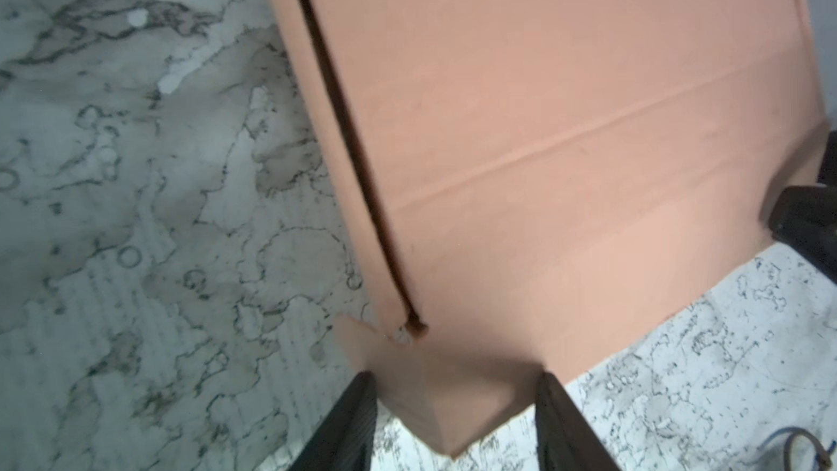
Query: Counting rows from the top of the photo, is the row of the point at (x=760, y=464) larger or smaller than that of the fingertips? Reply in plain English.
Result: The row number is larger for the point at (x=760, y=464).
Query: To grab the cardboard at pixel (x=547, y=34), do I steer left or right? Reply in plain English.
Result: I'd say right.
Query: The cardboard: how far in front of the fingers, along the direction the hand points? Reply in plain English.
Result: I'd say 2.2 cm.
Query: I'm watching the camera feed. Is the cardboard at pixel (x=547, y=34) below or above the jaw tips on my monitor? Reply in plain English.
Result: In the photo, the cardboard at pixel (x=547, y=34) is above the jaw tips.
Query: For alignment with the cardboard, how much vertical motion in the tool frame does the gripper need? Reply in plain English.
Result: That's 8.0 cm up, gripper frame.
